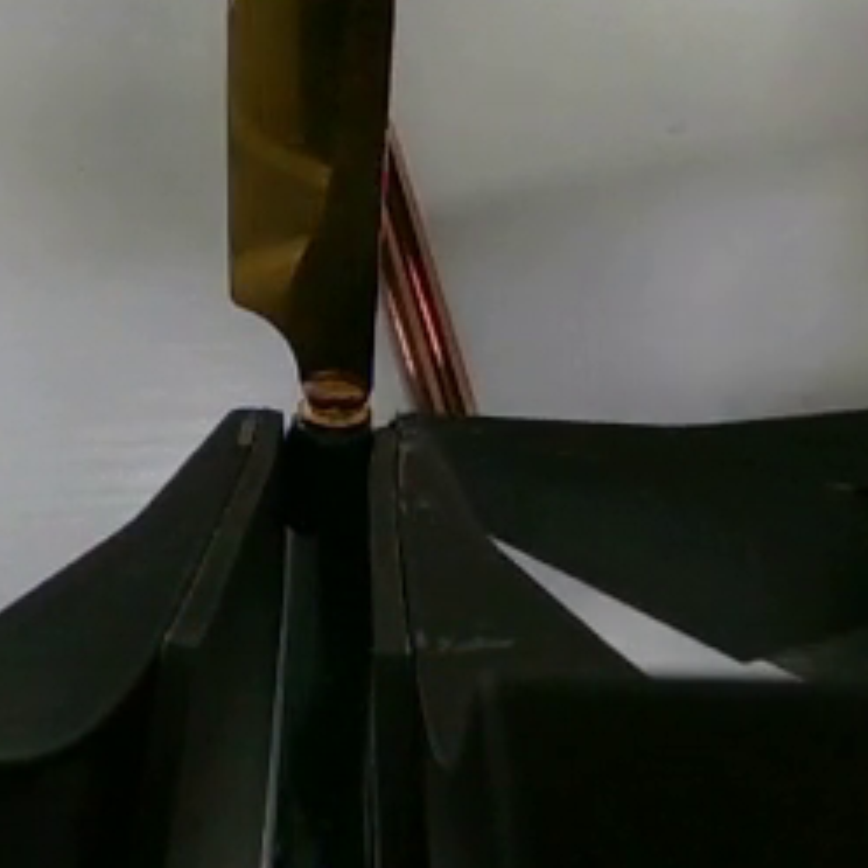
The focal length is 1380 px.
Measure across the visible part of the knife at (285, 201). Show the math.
Physical span ≈ 1.5 cm
Opposite edges: (230, 200), (380, 205)
Span in pixels = √((380 - 230)² + (205 - 200)²) = 150 px
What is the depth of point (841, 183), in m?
0.342
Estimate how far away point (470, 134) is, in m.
0.297
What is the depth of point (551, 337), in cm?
32.0
